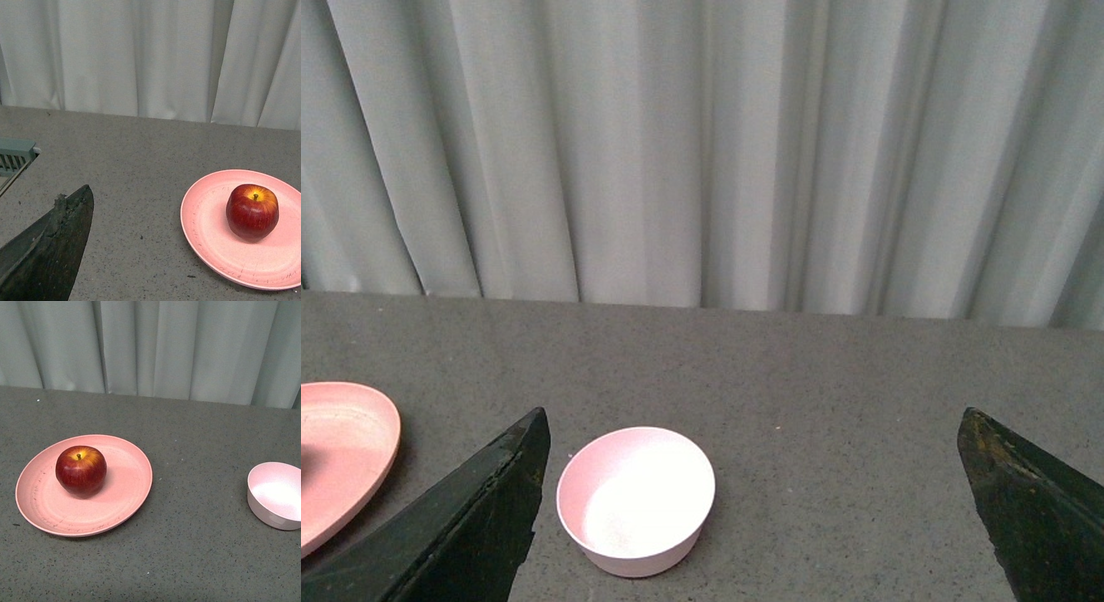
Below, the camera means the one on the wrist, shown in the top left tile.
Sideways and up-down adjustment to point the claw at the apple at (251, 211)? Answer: Move 9.3 centimeters right and 19.8 centimeters down to align with the apple at (251, 211).
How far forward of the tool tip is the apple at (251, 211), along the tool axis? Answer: Around 19.5 centimeters to go.
